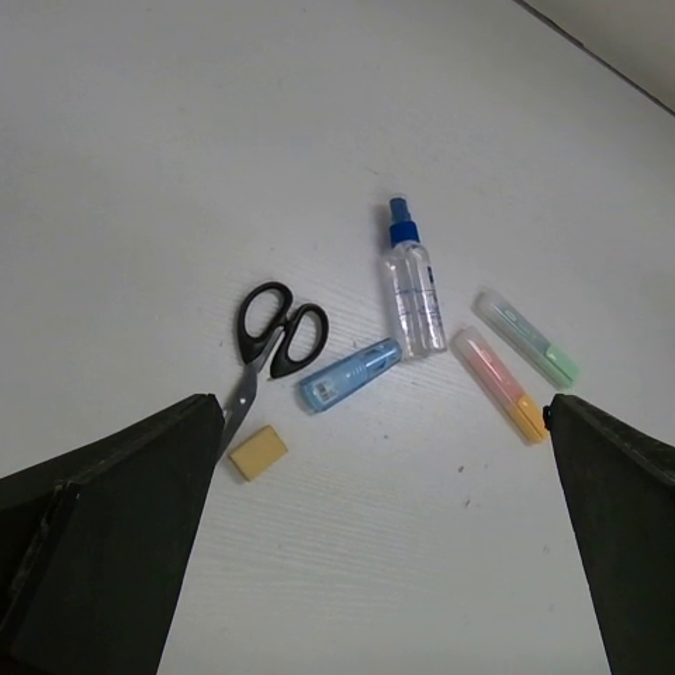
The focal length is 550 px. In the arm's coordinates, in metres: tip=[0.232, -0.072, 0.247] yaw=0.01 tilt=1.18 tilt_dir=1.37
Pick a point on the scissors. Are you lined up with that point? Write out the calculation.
Scissors: at (256, 348)
Going straight down, the gripper lands at: (231, 449)
Offset right in the image ~ 0.013 m
Offset up in the image ~ 0.069 m
Image right, in the arm's axes = (cos(yaw), sin(yaw)) = (cos(0.01), sin(0.01)) = (1.000, 0.010)
Image up, in the arm's axes = (-sin(yaw), cos(yaw)) = (-0.010, 1.000)
Move = offset right * image right + offset up * image up = 0.013 * (1.000, 0.010) + 0.069 * (-0.010, 1.000) = (0.012, 0.069) m
New position = tip + move = (0.232, -0.072) + (0.012, 0.069) = (0.244, -0.003) m
Length of the move = sqrt(0.012**2 + 0.069**2) = 0.070 m
Lined up (within 0.02 m)? 0.070 >= 0.02, so no
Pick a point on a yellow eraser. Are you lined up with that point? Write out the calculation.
Yellow eraser: at (263, 449)
Going straight down, the gripper lands at: (231, 449)
Offset right in the image ~ 0.021 m
Offset up in the image ~ 0.001 m
Image right, in the arm's axes = (cos(yaw), sin(yaw)) = (cos(0.01), sin(0.01)) = (1.000, 0.010)
Image up, in the arm's axes = (-sin(yaw), cos(yaw)) = (-0.010, 1.000)
Move = offset right * image right + offset up * image up = 0.021 * (1.000, 0.010) + 0.001 * (-0.010, 1.000) = (0.021, 0.001) m
New position = tip + move = (0.232, -0.072) + (0.021, 0.001) = (0.253, -0.071) m
Length of the move = sqrt(0.021**2 + 0.001**2) = 0.021 m
Lined up (within 0.02 m)? 0.021 >= 0.02, so no
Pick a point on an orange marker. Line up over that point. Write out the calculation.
Orange marker: at (468, 343)
Going straight down, the gripper lands at: (231, 449)
Offset right in the image ~ 0.187 m
Offset up in the image ~ 0.091 m
Image right, in the arm's axes = (cos(yaw), sin(yaw)) = (cos(0.01), sin(0.01)) = (1.000, 0.010)
Image up, in the arm's axes = (-sin(yaw), cos(yaw)) = (-0.010, 1.000)
Move = offset right * image right + offset up * image up = 0.187 * (1.000, 0.010) + 0.091 * (-0.010, 1.000) = (0.186, 0.093) m
New position = tip + move = (0.232, -0.072) + (0.186, 0.093) = (0.418, 0.021) m
Length of the move = sqrt(0.186**2 + 0.093**2) = 0.208 m
Already lined up (within 0.02 m)? 0.208 >= 0.02, so no
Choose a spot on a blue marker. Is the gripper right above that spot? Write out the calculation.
Blue marker: at (335, 383)
Going straight down, the gripper lands at: (231, 449)
Offset right in the image ~ 0.067 m
Offset up in the image ~ 0.047 m
Image right, in the arm's axes = (cos(yaw), sin(yaw)) = (cos(0.01), sin(0.01)) = (1.000, 0.010)
Image up, in the arm's axes = (-sin(yaw), cos(yaw)) = (-0.010, 1.000)
Move = offset right * image right + offset up * image up = 0.067 * (1.000, 0.010) + 0.047 * (-0.010, 1.000) = (0.067, 0.048) m
New position = tip + move = (0.232, -0.072) + (0.067, 0.048) = (0.299, -0.024) m
Length of the move = sqrt(0.067**2 + 0.048**2) = 0.082 m
Lined up (within 0.02 m)? 0.082 >= 0.02, so no
